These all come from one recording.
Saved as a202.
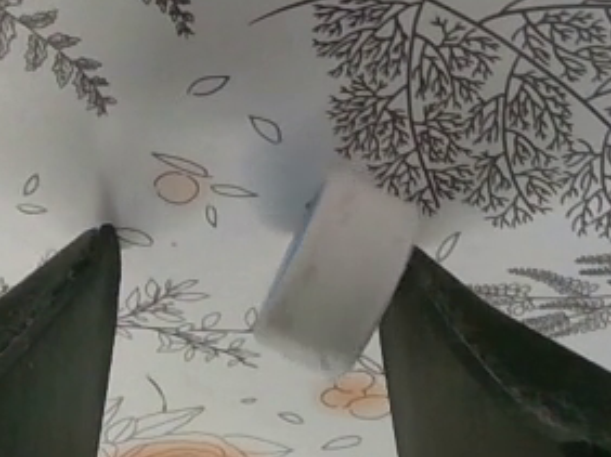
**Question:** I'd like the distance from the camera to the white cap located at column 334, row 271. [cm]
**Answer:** 13.9 cm

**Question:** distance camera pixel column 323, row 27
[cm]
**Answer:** 12.4 cm

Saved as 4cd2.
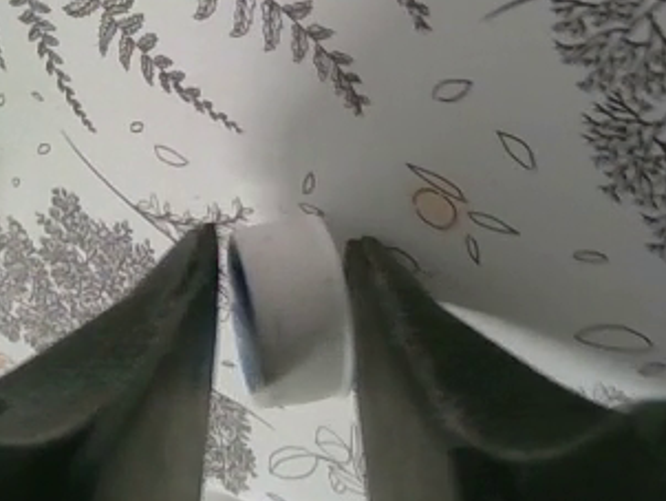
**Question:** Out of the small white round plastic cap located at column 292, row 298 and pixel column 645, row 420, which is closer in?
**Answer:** pixel column 645, row 420

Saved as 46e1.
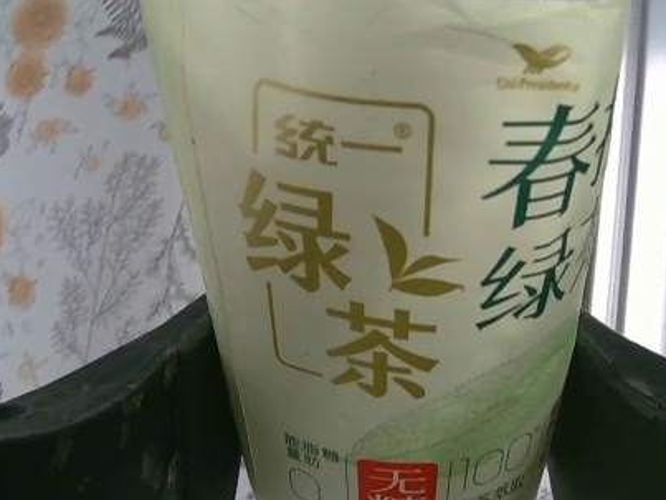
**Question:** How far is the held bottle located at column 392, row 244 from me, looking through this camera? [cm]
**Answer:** 7.2 cm

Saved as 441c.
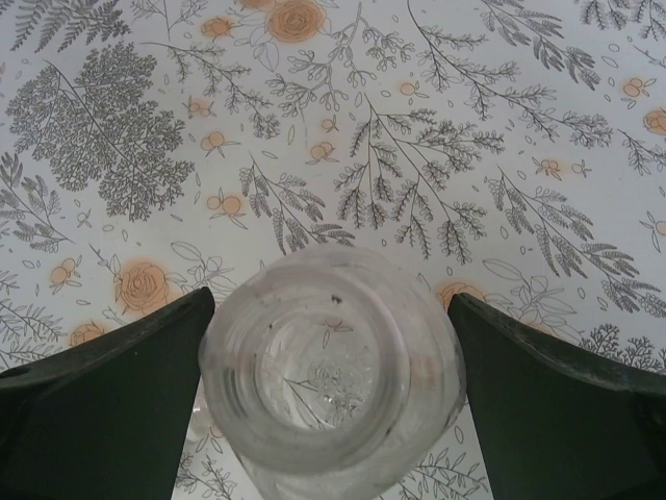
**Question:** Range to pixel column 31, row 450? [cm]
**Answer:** 6.2 cm

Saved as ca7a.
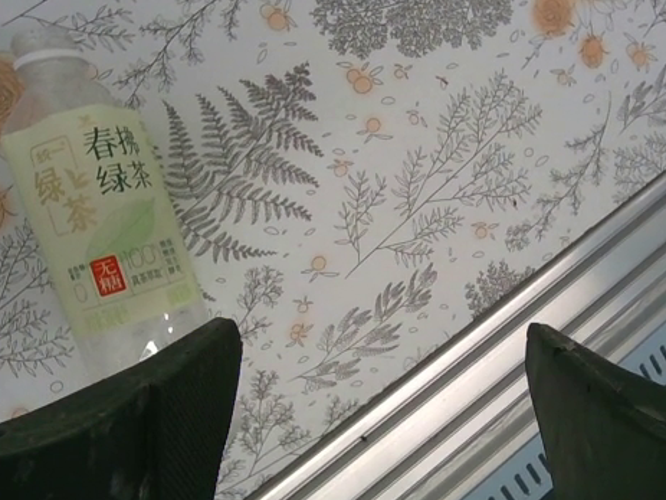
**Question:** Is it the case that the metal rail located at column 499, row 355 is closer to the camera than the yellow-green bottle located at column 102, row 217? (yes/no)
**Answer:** no

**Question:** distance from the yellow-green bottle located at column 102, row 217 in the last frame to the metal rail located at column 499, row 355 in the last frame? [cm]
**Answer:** 25.2 cm

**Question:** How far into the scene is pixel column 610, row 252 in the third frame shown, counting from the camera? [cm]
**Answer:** 34.9 cm

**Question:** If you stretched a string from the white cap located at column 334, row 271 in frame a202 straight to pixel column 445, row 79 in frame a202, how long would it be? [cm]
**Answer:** 3.5 cm

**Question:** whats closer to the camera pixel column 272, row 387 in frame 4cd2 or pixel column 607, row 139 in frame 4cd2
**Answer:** pixel column 607, row 139 in frame 4cd2

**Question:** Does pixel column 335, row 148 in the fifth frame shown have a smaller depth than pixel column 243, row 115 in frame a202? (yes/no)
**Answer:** no

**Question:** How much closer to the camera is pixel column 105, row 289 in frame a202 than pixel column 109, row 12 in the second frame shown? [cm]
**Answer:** 2.1 cm

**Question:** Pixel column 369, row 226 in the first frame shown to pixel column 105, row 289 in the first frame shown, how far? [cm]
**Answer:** 4.4 cm

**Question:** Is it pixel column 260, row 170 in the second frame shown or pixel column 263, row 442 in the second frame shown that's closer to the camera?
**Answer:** pixel column 260, row 170 in the second frame shown

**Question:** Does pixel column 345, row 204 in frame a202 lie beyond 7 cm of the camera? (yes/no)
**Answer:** yes

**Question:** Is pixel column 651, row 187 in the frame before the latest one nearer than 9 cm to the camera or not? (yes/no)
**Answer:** no

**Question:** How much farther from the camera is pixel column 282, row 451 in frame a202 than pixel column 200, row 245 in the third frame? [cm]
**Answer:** 11.0 cm

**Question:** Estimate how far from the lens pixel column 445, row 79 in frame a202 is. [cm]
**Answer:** 13.1 cm

